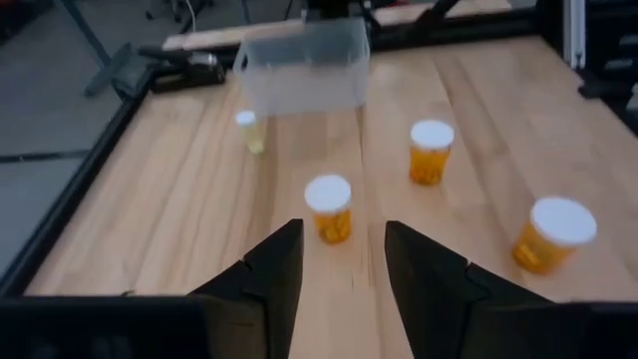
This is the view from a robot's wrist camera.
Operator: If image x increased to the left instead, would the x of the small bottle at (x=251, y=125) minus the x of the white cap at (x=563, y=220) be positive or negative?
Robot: positive
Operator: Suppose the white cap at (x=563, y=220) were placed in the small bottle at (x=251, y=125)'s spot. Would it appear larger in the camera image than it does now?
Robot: no
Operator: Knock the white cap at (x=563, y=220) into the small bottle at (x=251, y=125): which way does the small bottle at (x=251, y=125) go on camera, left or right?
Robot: left
